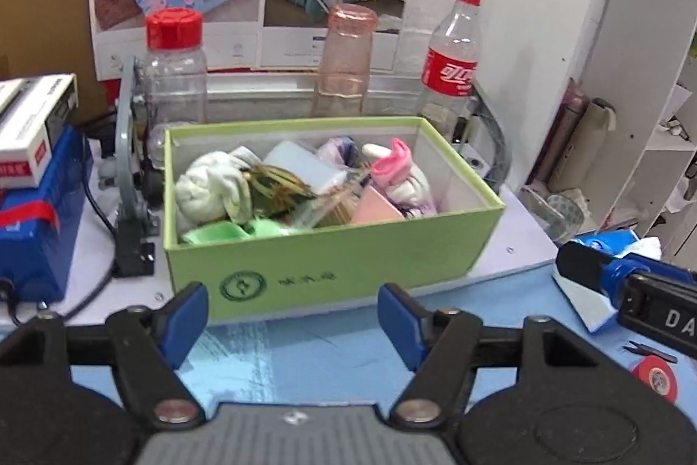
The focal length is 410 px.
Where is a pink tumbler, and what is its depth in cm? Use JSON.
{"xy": [344, 60], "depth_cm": 41.5}
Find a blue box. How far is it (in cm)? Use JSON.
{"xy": [15, 231], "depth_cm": 26.3}
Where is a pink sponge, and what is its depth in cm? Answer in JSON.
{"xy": [375, 209], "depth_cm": 37.7}
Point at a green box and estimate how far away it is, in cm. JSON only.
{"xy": [331, 259], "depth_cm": 31.1}
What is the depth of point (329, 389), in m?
0.30
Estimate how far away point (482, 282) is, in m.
0.40
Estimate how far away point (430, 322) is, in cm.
10.2
